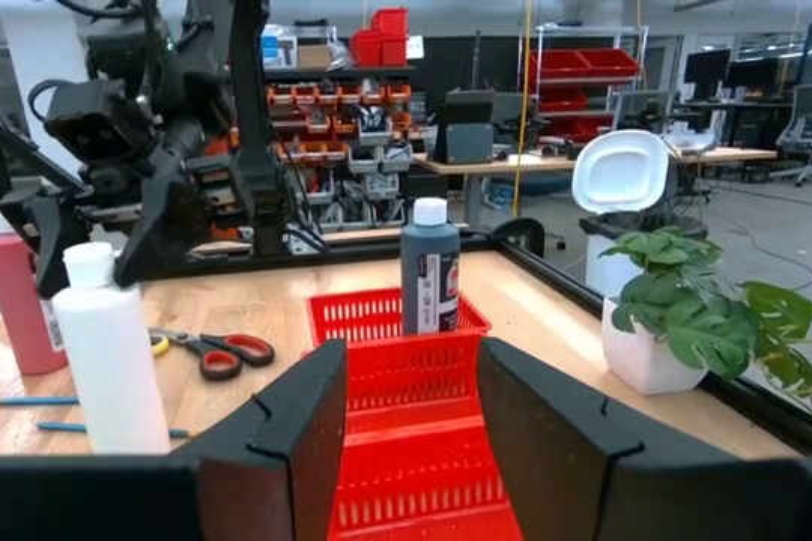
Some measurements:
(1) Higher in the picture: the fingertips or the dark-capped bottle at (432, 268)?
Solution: The dark-capped bottle at (432, 268)
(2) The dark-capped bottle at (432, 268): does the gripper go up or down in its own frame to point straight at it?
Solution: Down
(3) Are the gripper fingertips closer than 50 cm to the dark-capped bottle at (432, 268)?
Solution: Yes
